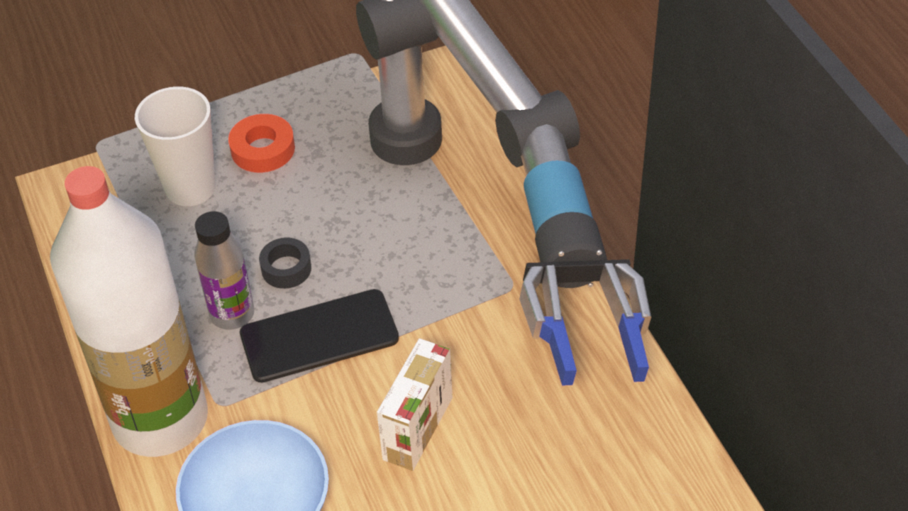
<question>gripper aperture needed for the roll of tape near x=264, y=155? A rough figure will do. Don't use digits.</question>
<answer>Seven centimetres</answer>
<question>How long is the cup near x=184, y=152 in actual size? A rough figure will do. Don't use digits.</question>
<answer>Twelve centimetres</answer>
<question>Determine the physical width of the bottle near x=223, y=272. A rough figure will do. Don't use digits.</question>
<answer>Four centimetres</answer>
<question>how wide the cup near x=184, y=152 is? A rough figure will do. Don't use digits.</question>
<answer>Six centimetres</answer>
<question>how far away is the roll of tape near x=264, y=155 from the cup near x=184, y=152
A rough figure will do. Don't use digits.</question>
<answer>Eleven centimetres</answer>
